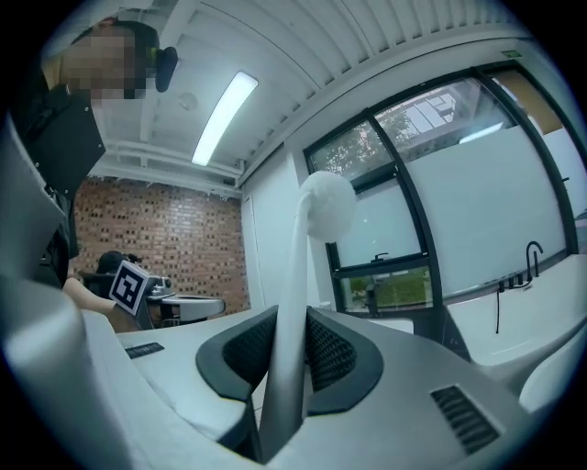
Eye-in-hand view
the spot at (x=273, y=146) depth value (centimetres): 223.9
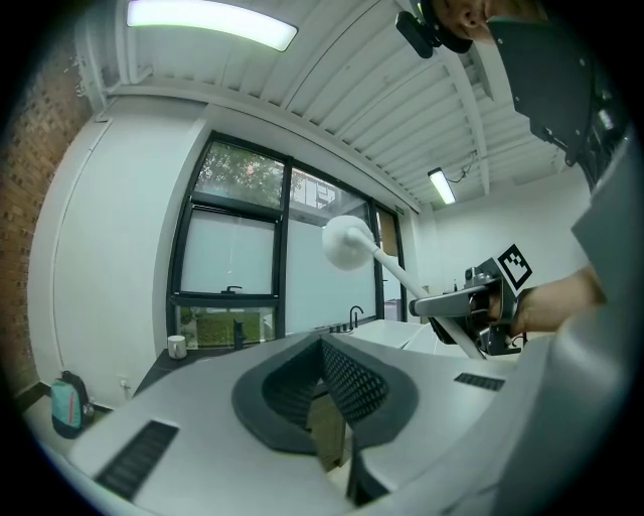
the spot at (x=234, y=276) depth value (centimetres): 137.1
